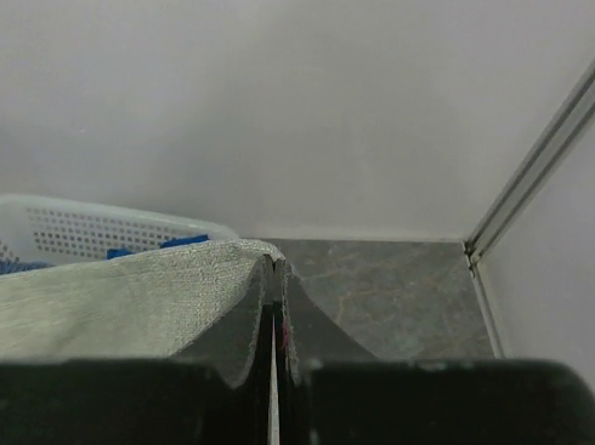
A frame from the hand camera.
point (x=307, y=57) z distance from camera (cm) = 50
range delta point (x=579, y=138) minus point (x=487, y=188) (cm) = -12
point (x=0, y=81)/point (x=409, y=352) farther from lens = point (x=409, y=352)
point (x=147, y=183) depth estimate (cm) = 65
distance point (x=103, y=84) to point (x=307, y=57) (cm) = 23
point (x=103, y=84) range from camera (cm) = 52
